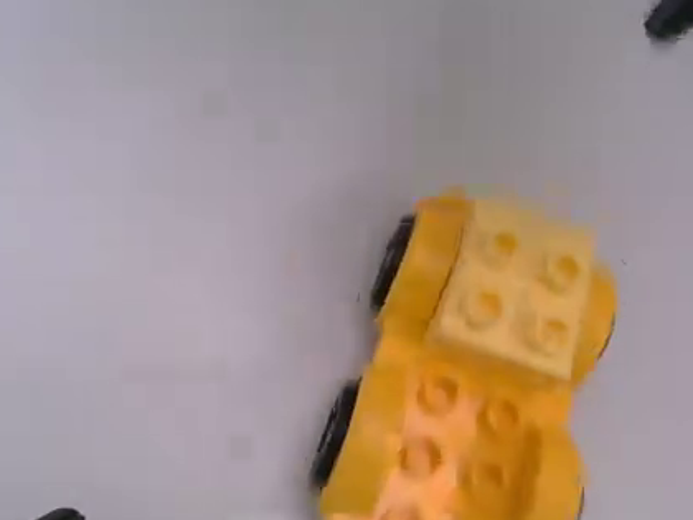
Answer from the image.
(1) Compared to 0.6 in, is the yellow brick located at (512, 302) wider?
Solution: Yes
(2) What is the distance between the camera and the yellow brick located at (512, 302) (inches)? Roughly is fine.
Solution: The camera is 6 in from the yellow brick located at (512, 302).
